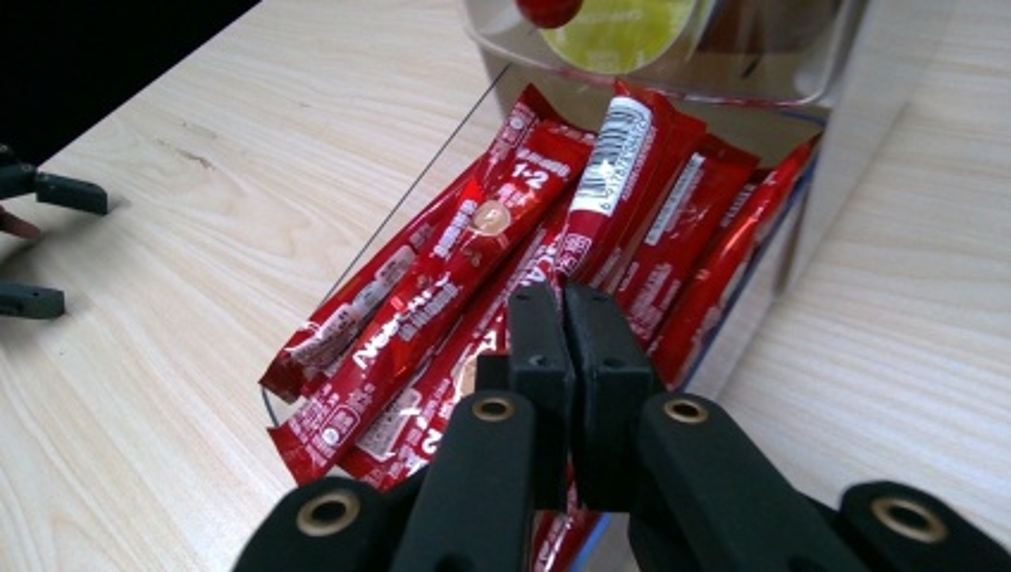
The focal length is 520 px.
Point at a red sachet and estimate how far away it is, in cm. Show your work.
Position in the image: (692, 318)
Opposite edges: (712, 245), (746, 265)
Apparent size = √((746 - 712)² + (265 - 245)²) = 39 px
True size ≈ 1.1 cm
Distance = focal length × true size / apparent size = 520 × 1.1 / 39 = 14.7 cm
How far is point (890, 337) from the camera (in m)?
0.190
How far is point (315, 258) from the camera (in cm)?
29.6
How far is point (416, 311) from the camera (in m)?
0.161
